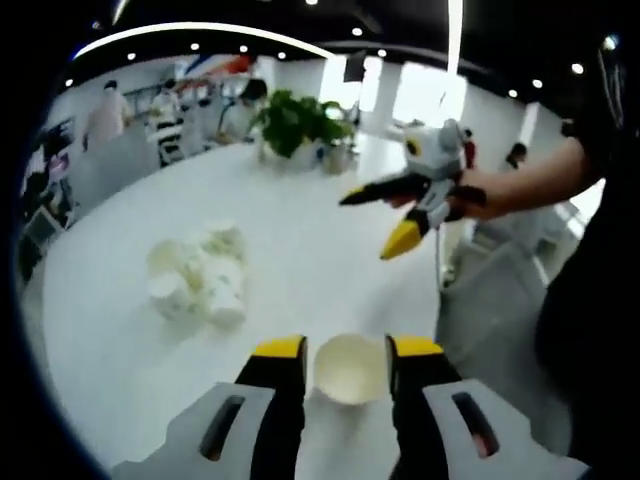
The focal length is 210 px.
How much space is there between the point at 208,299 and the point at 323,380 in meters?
0.18

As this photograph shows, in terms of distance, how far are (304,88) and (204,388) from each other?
6.09 metres

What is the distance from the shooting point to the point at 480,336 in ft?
0.79

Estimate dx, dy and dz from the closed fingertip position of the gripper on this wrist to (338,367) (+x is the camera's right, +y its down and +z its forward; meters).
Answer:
(-0.001, 0.060, 0.048)

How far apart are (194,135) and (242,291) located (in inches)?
87.00

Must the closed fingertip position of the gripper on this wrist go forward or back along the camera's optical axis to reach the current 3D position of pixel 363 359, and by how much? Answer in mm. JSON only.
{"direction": "forward", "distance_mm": 57}

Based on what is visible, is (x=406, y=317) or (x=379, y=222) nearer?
(x=406, y=317)

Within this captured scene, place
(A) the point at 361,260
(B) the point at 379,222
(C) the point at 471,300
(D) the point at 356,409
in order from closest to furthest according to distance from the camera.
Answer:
(D) the point at 356,409 < (C) the point at 471,300 < (A) the point at 361,260 < (B) the point at 379,222

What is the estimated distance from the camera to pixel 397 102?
406.9 centimetres

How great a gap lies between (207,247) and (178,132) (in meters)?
2.33

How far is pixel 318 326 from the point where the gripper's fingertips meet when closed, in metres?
0.18

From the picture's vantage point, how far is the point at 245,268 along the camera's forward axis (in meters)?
0.35

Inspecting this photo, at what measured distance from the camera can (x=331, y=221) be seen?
511 mm

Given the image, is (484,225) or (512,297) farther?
(484,225)

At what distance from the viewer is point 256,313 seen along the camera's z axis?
287 millimetres

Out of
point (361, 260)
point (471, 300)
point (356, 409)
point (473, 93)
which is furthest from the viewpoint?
point (473, 93)

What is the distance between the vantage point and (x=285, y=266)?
37.3 centimetres

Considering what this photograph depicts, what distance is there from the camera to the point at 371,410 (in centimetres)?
20.1

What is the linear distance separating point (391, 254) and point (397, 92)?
5.34 meters

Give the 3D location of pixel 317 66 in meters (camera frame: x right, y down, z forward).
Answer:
(-0.638, -4.607, 3.995)

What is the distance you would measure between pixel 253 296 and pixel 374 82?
18.167 ft

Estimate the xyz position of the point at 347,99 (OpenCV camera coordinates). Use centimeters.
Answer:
(12.9, -367.1, 442.6)

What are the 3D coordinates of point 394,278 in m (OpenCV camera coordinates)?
(0.098, 0.061, 0.389)

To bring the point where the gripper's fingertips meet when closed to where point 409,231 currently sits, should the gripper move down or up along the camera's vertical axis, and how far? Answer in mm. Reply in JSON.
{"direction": "up", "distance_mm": 65}

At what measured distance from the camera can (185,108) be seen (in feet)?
9.50

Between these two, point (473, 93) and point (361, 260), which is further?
point (473, 93)

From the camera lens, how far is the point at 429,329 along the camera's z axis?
11.98 inches
